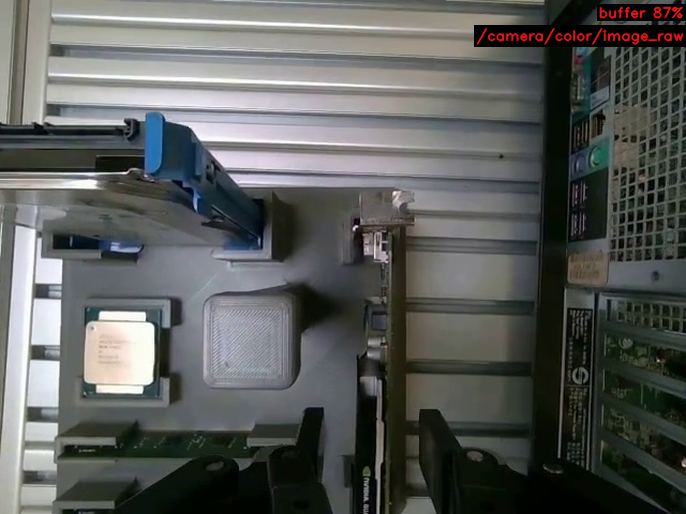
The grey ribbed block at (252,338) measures 2.9 cm across.
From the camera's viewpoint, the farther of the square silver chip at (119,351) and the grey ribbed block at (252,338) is the square silver chip.
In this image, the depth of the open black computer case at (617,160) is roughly 21.0 cm.
